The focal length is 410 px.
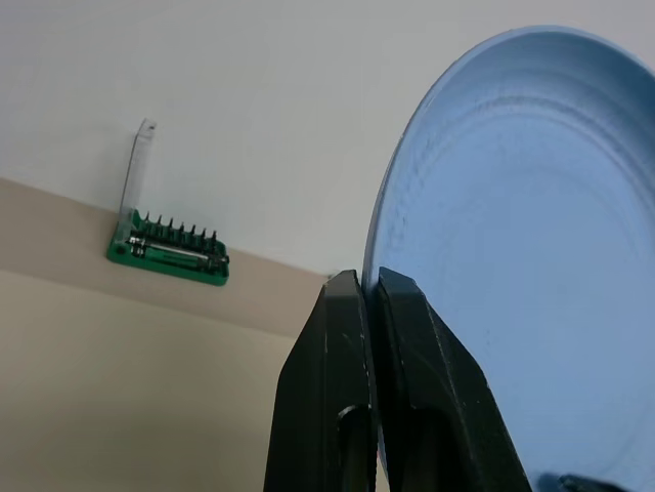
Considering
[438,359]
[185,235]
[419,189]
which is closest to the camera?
[438,359]

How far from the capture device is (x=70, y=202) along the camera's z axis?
0.554m

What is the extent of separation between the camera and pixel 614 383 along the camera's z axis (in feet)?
0.505

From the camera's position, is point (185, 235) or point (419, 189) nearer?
point (419, 189)

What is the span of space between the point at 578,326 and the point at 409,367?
11.6cm

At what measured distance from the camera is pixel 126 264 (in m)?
0.493

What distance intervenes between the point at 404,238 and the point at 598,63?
0.339 ft

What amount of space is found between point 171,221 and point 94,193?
11.0 centimetres

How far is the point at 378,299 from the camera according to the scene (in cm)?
8.1

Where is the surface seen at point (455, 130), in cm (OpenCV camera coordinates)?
(4.2, -3.9, 13.3)

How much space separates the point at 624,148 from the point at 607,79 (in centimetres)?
3.4

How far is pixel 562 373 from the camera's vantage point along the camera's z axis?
0.143 m

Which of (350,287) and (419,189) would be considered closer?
(350,287)

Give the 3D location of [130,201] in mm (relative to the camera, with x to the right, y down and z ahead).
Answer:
(-276, -66, 562)

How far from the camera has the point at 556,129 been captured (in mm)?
155

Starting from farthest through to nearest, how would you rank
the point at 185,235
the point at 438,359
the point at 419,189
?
the point at 185,235, the point at 419,189, the point at 438,359

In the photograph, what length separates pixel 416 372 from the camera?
0.211 ft

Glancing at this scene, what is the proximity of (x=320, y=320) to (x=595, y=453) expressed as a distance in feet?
0.439

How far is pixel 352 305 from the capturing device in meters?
0.077

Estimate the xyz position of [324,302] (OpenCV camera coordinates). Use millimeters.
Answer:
(-1, 11, 78)

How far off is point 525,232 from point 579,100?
0.060 meters

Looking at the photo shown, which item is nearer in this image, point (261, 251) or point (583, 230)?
point (583, 230)

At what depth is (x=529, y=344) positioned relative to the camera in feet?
0.449
